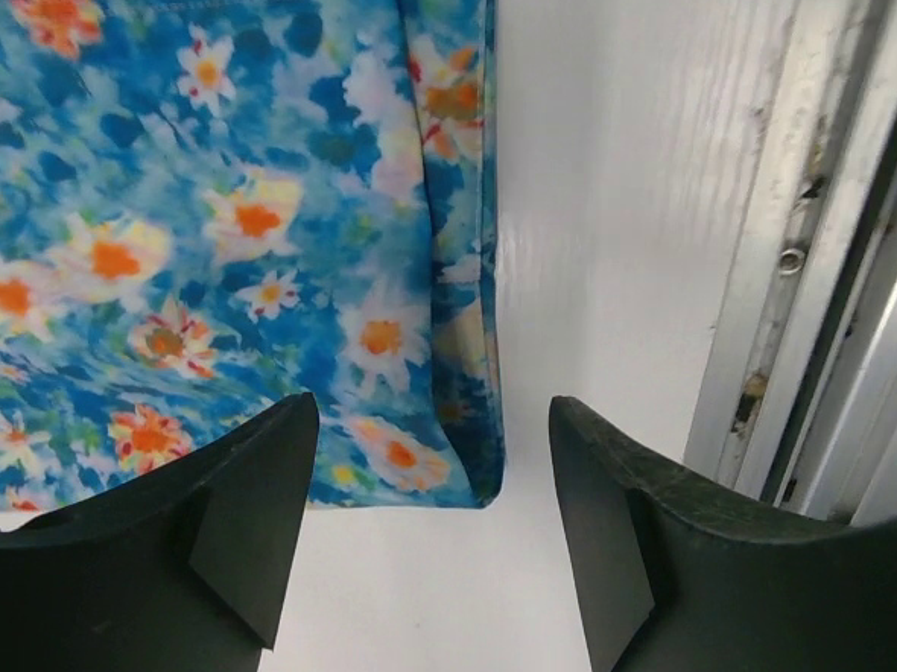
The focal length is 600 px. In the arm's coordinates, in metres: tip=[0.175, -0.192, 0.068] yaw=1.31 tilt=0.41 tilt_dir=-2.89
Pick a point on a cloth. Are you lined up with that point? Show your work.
Cloth: pixel (228, 195)
Where the gripper would land: (469, 311)
Offset right in the picture ≈ -0.078 m
Offset up in the picture ≈ 0.035 m
Picture right, in the arm's axes = (cos(yaw), sin(yaw)) = (cos(1.31), sin(1.31)) = (0.258, 0.966)
Picture up, in the arm's axes = (-sin(yaw), cos(yaw)) = (-0.966, 0.258)
Move = offset right * picture right + offset up * picture up = -0.078 * (0.258, 0.966) + 0.035 * (-0.966, 0.258) = (-0.054, -0.066) m
Goal = tip + move = (0.175, -0.192) + (-0.054, -0.066) = (0.121, -0.258) m
Length of the move = sqrt((-0.054)^2 + (-0.066)^2) = 0.085 m
Lined up (within 0.02 m)? 0.085 >= 0.02, so no
